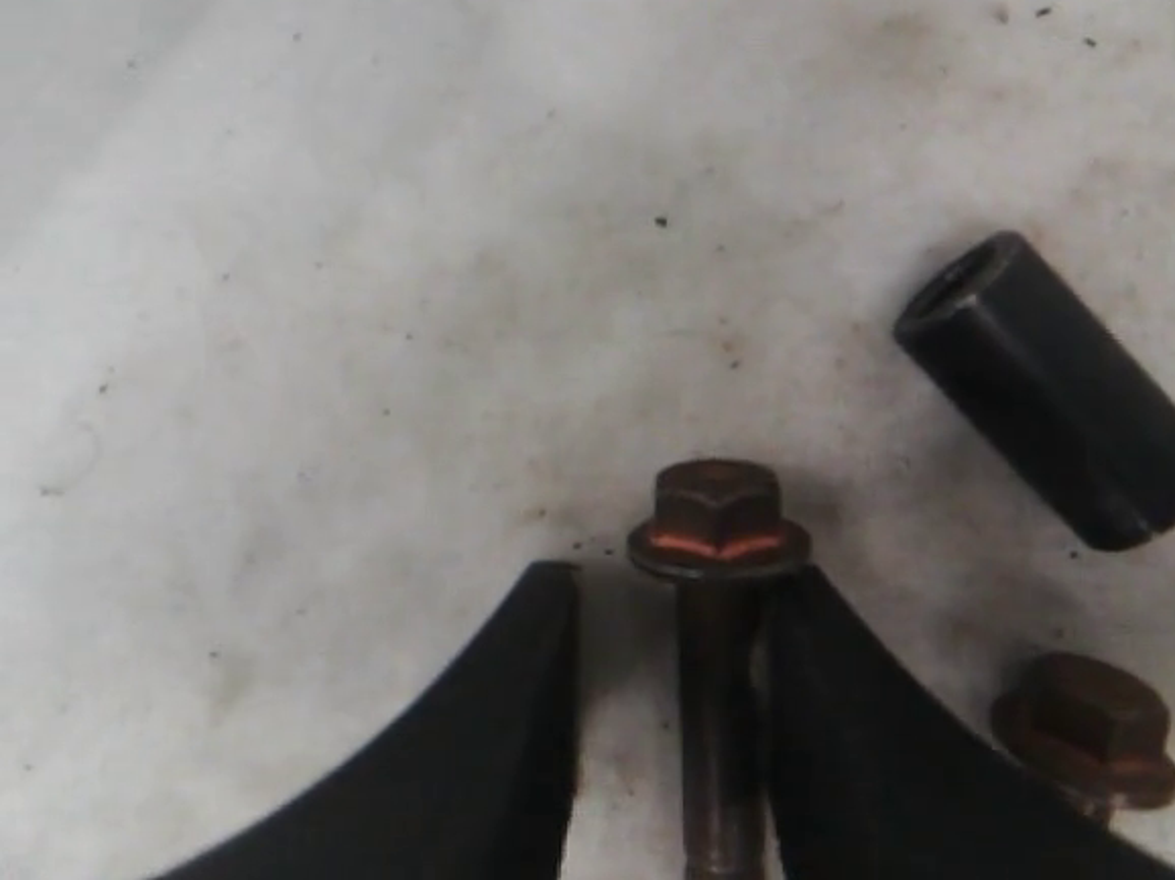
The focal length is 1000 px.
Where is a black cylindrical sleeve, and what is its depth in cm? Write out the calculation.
Position in the image: (1056, 393)
Endpoints: (1000, 452), (1116, 344)
Apparent size = √((1116 - 1000)² + (452 - 344)²) = 158 px
Actual size ≈ 1.7 cm
Distance = focal length × actual size / apparent size = 1000 × 1.7 / 158 = 10.8 cm
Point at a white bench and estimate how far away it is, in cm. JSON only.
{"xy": [366, 210], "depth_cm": 11.9}
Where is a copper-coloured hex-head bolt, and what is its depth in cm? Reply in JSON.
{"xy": [718, 696], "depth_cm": 11.2}
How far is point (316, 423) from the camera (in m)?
0.12
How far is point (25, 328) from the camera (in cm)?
11.9
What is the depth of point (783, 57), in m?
0.12
